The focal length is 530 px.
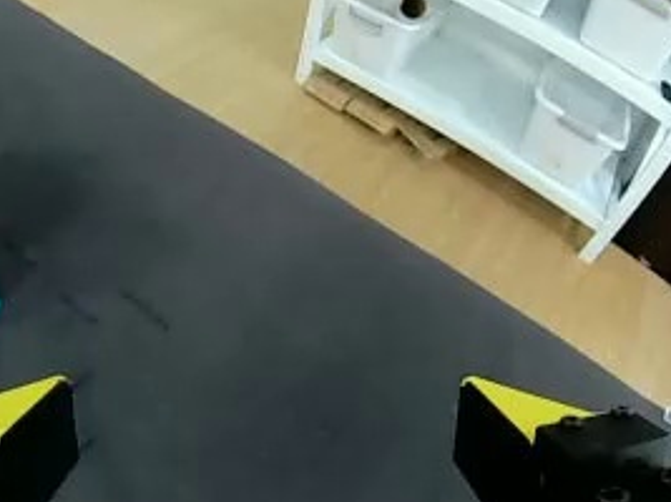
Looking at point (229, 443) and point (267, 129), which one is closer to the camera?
point (229, 443)

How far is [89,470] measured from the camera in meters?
0.264

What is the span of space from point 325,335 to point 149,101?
27.7cm

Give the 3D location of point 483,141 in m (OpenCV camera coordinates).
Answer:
(0.423, -0.302, 1.443)

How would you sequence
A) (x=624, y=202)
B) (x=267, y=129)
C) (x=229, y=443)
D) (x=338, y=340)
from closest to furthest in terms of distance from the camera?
(x=229, y=443), (x=338, y=340), (x=624, y=202), (x=267, y=129)

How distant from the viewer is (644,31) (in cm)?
104.8

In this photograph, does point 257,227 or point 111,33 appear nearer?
point 257,227

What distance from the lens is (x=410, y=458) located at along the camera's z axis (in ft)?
1.036

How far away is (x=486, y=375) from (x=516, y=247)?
115.3cm

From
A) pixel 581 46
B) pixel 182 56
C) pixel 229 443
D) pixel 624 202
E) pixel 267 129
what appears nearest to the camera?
pixel 229 443

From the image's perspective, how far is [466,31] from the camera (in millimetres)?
1681

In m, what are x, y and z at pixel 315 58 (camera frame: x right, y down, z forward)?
(-0.059, -0.614, 1.625)

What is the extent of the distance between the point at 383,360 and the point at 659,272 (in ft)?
5.019

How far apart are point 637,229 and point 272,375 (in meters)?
1.487

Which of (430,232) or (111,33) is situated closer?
(430,232)

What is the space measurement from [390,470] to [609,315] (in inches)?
50.36

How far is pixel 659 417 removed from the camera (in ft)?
1.189

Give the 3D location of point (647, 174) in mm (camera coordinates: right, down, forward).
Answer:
(844, -184, 1246)

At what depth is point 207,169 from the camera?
1.399ft

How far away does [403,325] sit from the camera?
1.233 ft

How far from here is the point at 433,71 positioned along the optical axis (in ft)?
5.247

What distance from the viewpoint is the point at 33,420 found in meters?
0.088

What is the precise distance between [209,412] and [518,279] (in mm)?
1200
